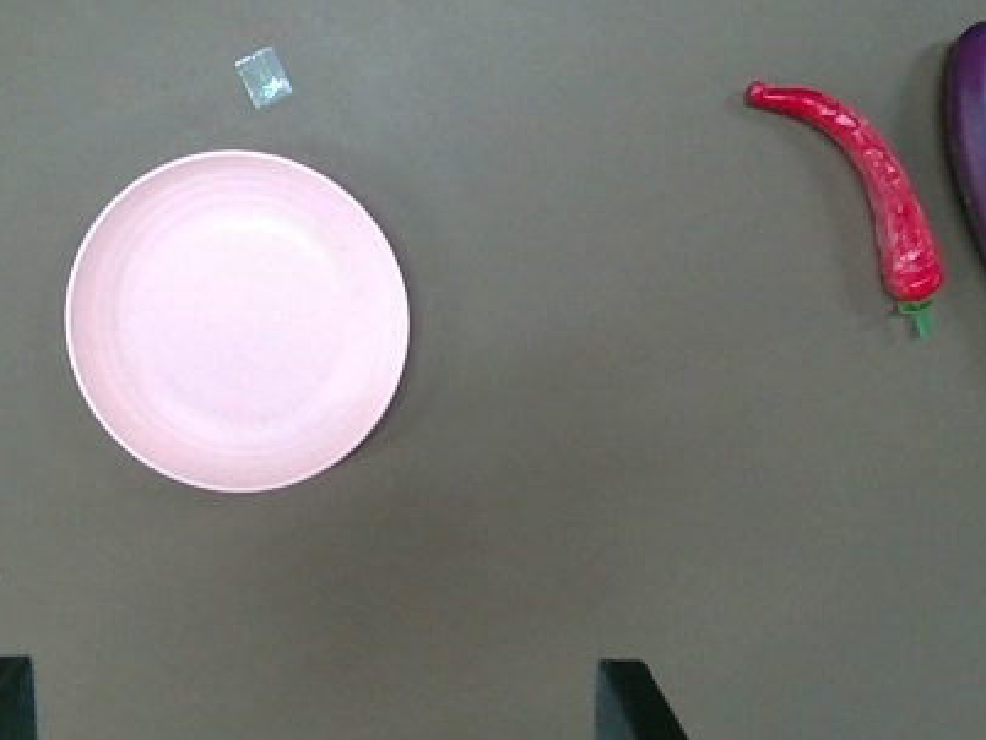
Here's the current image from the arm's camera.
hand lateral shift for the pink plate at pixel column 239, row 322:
left: 2.8 inches
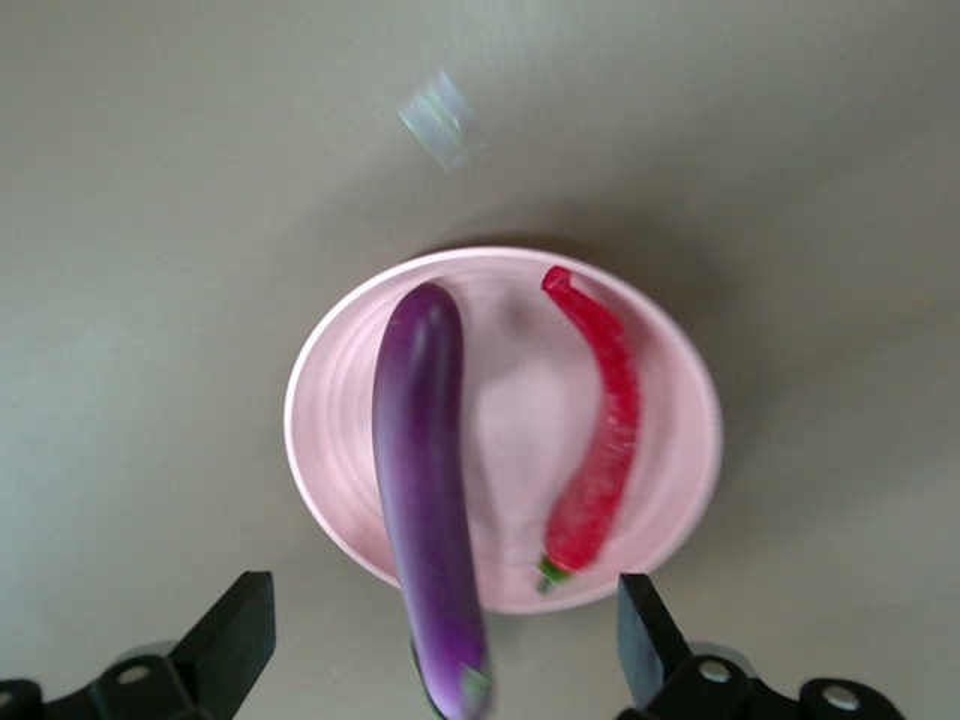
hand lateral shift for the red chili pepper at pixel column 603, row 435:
right: 2.5 inches
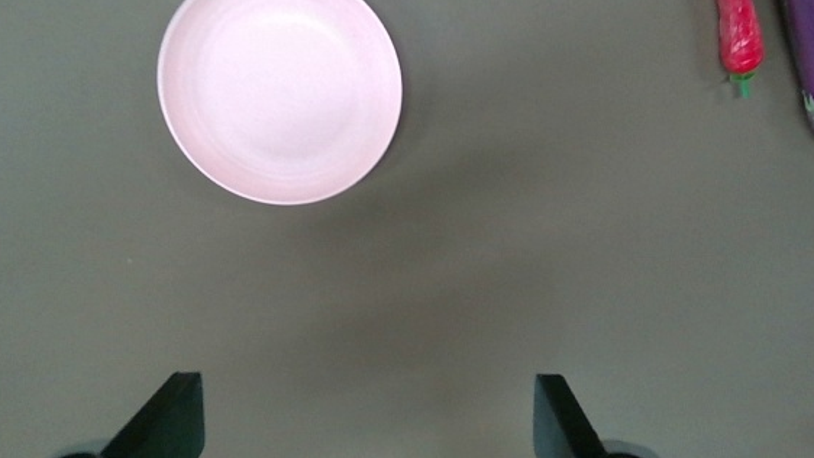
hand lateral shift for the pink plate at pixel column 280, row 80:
left: 3.8 inches
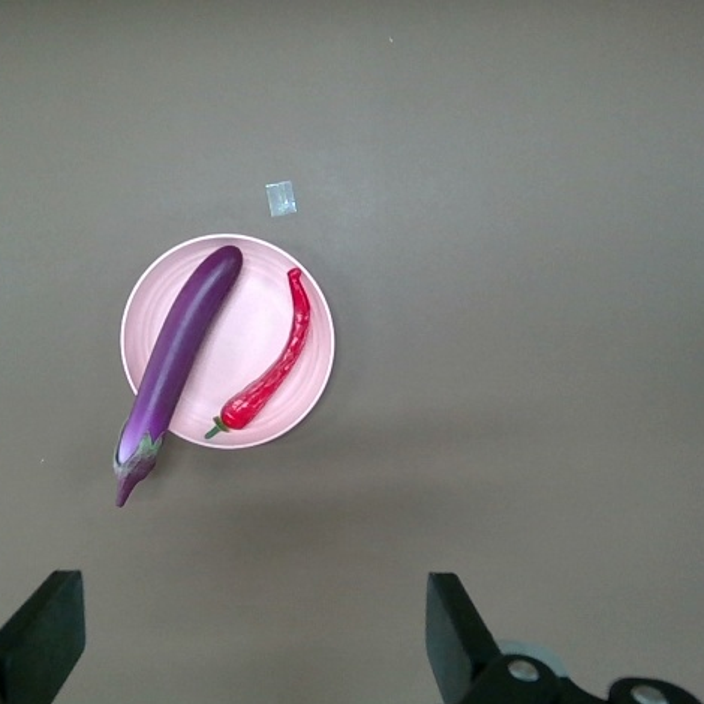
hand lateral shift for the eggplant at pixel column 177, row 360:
left: 3.7 inches
